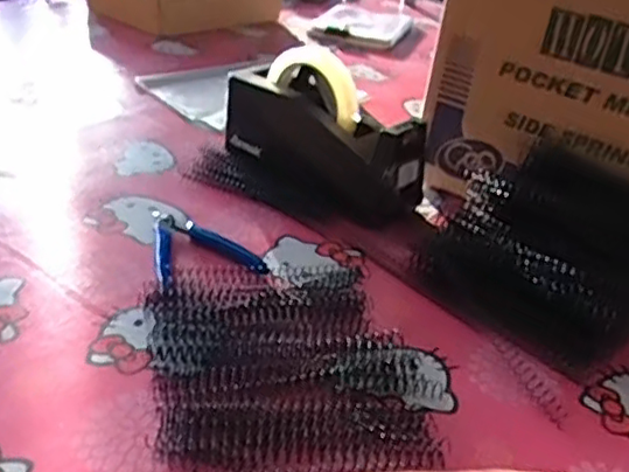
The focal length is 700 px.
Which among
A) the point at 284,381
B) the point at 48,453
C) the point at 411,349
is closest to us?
the point at 48,453

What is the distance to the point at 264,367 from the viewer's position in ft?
1.47

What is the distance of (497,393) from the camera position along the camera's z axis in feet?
1.55

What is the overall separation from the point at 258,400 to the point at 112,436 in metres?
0.09

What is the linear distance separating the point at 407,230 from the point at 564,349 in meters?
0.17

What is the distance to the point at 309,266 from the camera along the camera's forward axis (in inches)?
22.22

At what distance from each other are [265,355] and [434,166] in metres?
0.34

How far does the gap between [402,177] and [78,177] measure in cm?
30.8

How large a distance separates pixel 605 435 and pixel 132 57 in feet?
2.88

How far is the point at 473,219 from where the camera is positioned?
1.930 feet

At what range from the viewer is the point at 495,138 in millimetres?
668

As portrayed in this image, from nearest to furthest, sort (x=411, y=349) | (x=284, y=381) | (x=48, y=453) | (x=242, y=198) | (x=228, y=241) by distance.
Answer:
(x=48, y=453)
(x=284, y=381)
(x=411, y=349)
(x=228, y=241)
(x=242, y=198)

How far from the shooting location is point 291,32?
48.46 inches

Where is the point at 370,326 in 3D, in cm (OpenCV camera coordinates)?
(4.0, 6.5, 50.3)

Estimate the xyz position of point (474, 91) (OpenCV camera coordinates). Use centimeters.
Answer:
(15.1, -13.6, 66.5)

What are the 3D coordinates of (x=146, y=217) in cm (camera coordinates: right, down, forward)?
(-14.5, -1.6, 60.8)

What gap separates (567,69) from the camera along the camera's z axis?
0.60m

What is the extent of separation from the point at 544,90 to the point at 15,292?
18.39 inches

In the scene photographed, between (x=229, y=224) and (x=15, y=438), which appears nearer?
(x=15, y=438)

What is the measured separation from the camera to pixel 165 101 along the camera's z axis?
0.89 m

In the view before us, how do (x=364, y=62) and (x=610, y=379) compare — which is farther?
(x=364, y=62)

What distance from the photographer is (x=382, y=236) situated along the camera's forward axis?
0.61 meters

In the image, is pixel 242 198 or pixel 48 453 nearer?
pixel 48 453
